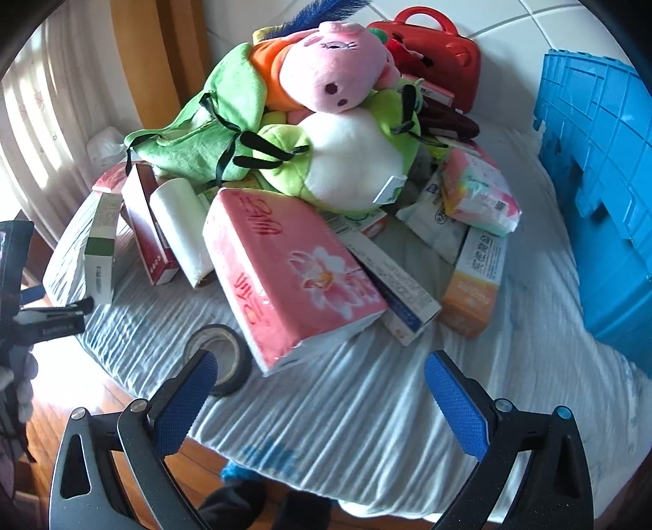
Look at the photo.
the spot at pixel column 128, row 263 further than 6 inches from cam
yes
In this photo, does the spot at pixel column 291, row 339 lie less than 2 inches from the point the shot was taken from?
no
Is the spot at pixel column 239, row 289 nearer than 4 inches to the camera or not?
no
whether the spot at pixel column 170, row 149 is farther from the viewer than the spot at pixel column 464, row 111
no
